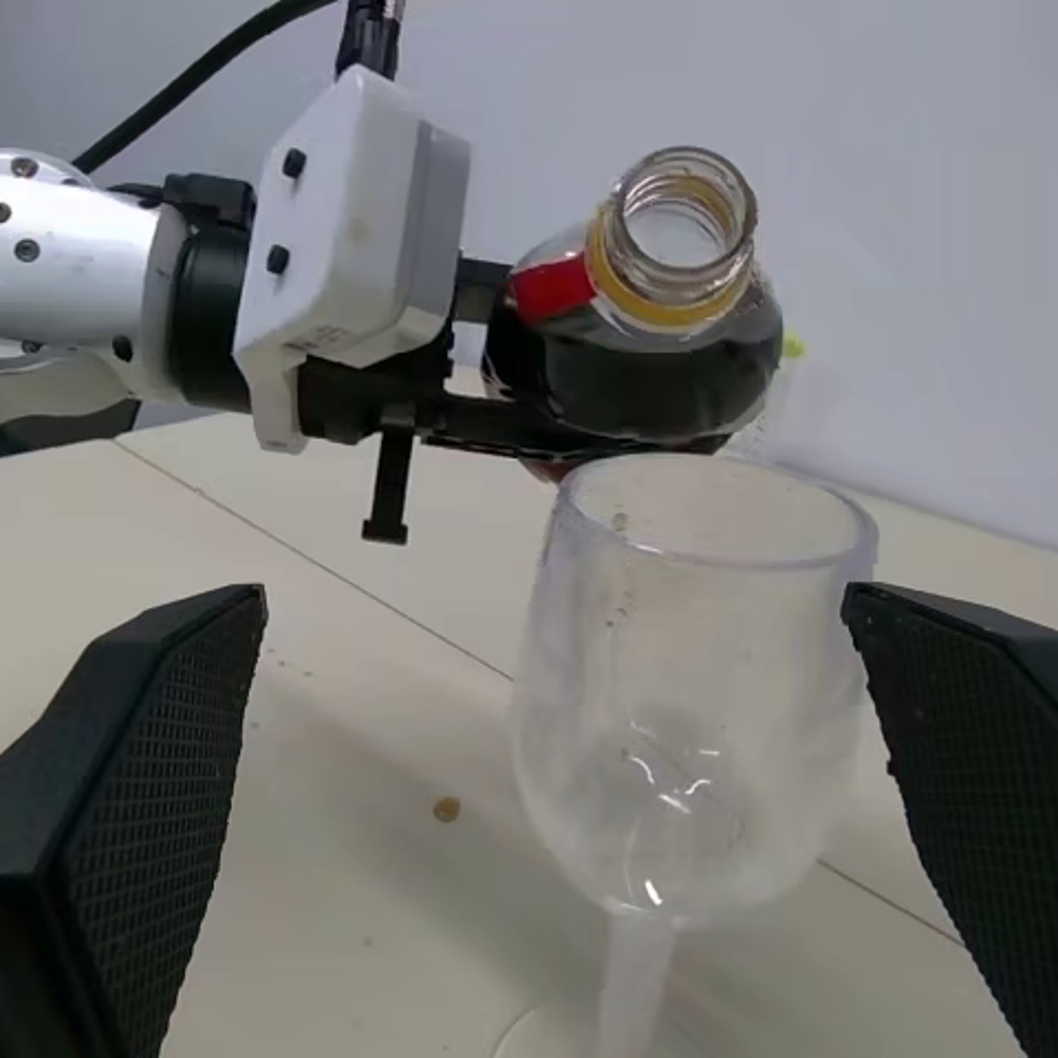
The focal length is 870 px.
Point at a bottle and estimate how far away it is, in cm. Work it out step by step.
Pixel: (638, 325)
Edge pixels: (597, 432), (712, 153)
Size in the image = √((712 − 597)² + (432 − 153)²) = 302 px
Real size ≈ 6.4 cm
Distance from the camera = focal length × real size ÷ size in the image = 870 × 6.4 ÷ 302 = 18.4 cm
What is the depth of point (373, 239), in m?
0.160
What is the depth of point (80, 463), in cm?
66.8
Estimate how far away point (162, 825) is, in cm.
7.1
